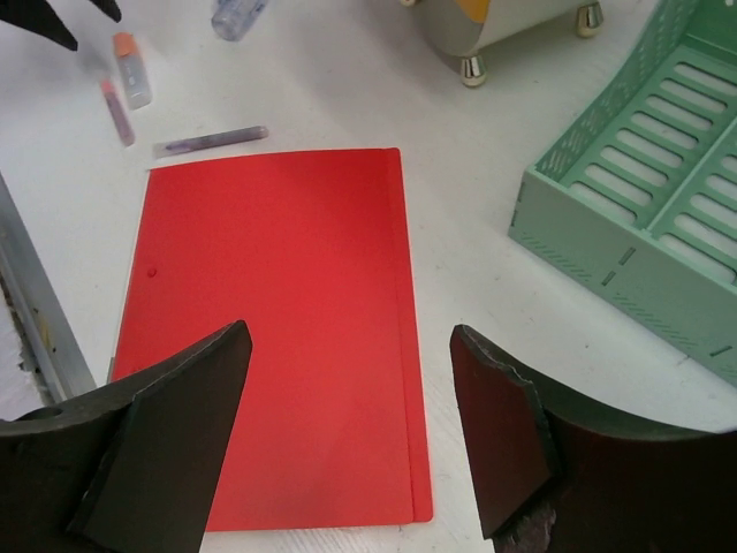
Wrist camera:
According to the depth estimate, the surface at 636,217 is 36 centimetres from the camera.
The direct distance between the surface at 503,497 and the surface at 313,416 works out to 25 centimetres.
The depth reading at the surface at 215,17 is 50 centimetres.
